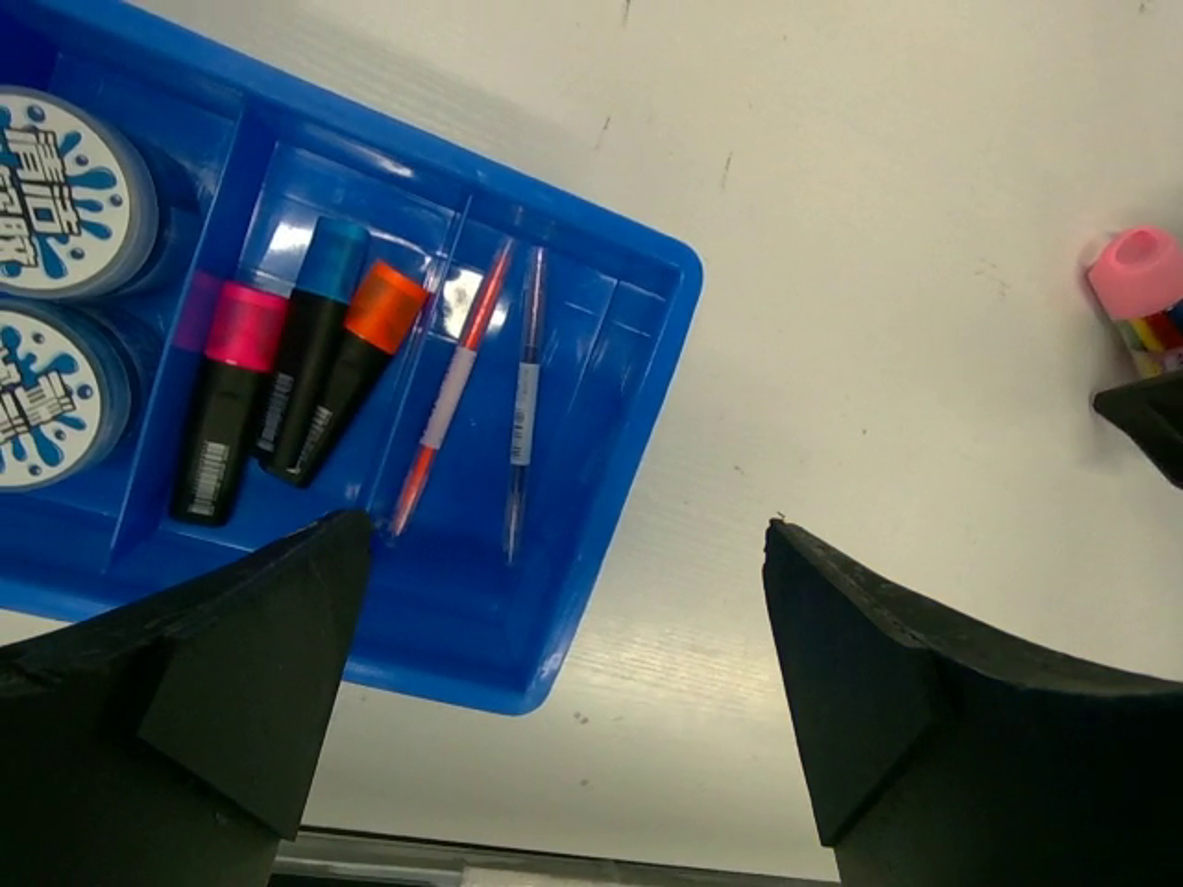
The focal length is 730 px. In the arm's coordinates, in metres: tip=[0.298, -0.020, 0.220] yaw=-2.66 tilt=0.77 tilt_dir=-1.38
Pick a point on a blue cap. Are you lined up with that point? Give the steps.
Blue cap: pixel (329, 268)
Spot straight below the gripper: (464, 419)
Gap right in the image ~ -0.057 m
Gap up in the image ~ 0.067 m
Image right, in the arm's axes = (cos(yaw), sin(yaw)) = (cos(-2.66), sin(-2.66)) = (-0.886, -0.463)
Image up, in the arm's axes = (-sin(yaw), cos(yaw)) = (0.463, -0.886)
Move = gap right * image right + gap up * image up = -0.057 * (-0.886, -0.463) + 0.067 * (0.463, -0.886) = (0.082, -0.033) m
Goal = tip + move = (0.298, -0.020) + (0.082, -0.033) = (0.380, -0.053) m
Distance to move = sqrt(0.082**2 + (-0.033)**2) = 0.088 m
Lined up (within 0.02 m)? 0.088 >= 0.02, so no
